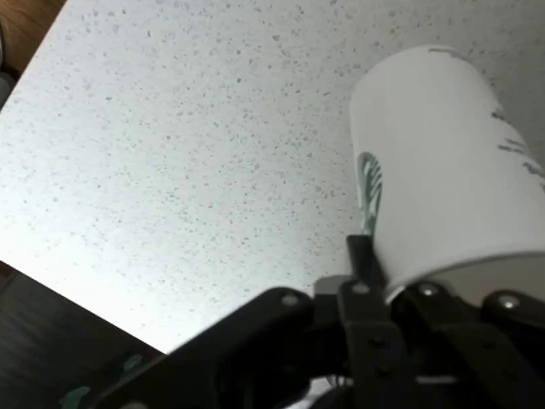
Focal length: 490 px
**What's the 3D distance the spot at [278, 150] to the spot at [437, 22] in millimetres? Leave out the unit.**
143

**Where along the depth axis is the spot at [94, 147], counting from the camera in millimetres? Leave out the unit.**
399

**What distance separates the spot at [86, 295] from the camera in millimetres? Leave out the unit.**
503

